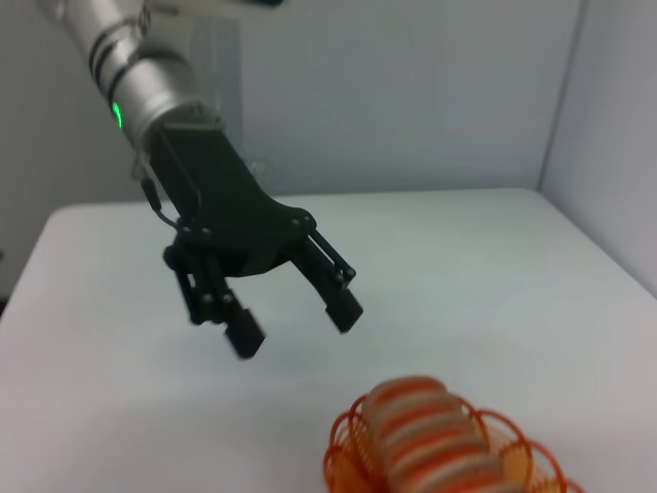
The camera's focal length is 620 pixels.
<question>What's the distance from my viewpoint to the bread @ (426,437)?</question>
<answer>33.8 cm</answer>
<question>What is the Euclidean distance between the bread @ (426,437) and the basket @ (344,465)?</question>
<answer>5.3 cm</answer>
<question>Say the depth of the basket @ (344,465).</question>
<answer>35.6 cm</answer>
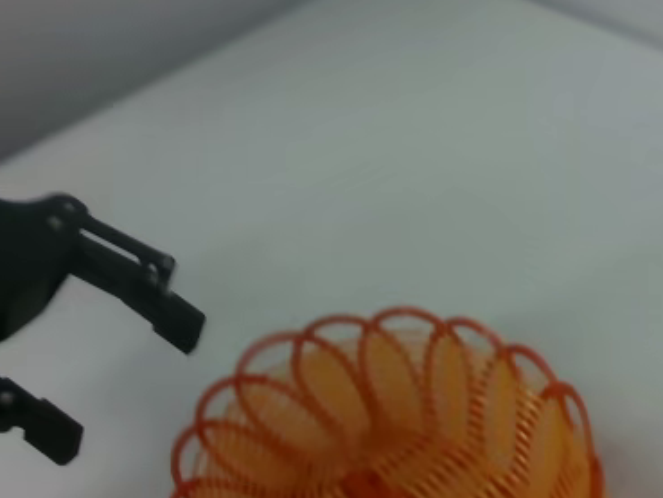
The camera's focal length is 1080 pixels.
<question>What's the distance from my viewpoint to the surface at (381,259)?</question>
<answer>54.5 cm</answer>
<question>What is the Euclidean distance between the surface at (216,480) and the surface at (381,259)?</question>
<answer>17.4 cm</answer>
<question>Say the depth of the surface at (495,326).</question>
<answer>47.6 cm</answer>
